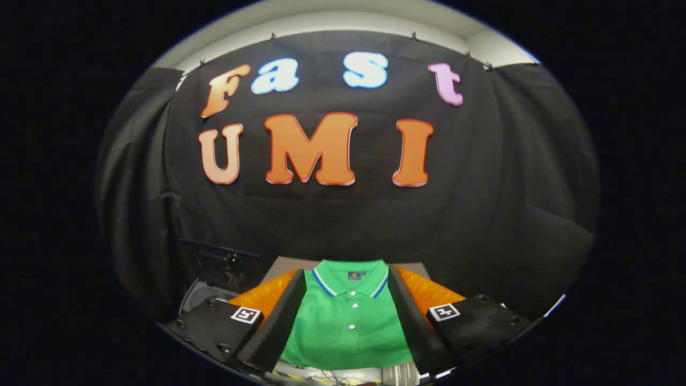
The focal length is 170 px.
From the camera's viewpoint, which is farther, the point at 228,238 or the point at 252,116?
the point at 228,238

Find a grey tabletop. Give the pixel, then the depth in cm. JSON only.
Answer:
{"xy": [284, 264], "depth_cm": 42.9}

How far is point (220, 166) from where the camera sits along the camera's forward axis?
0.697 metres

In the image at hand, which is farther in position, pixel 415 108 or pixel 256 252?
pixel 256 252

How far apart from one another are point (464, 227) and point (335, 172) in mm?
795

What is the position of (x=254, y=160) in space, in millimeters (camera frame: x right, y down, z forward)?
(-428, -187, 697)

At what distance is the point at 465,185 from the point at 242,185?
112.7cm

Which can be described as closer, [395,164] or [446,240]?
[395,164]

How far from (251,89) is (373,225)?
100.1cm

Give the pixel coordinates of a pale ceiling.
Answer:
(348, 5)

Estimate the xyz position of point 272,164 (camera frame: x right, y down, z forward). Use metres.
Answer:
(-0.336, -0.159, 0.707)

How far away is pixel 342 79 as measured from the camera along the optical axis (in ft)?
1.977

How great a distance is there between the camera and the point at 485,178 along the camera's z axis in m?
0.730

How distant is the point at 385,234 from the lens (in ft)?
2.678

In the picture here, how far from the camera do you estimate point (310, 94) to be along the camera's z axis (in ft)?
2.033

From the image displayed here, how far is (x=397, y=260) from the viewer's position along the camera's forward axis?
865mm

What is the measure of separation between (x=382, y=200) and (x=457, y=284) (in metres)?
1.048

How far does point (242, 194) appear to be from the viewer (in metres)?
0.750

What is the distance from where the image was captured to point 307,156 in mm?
701
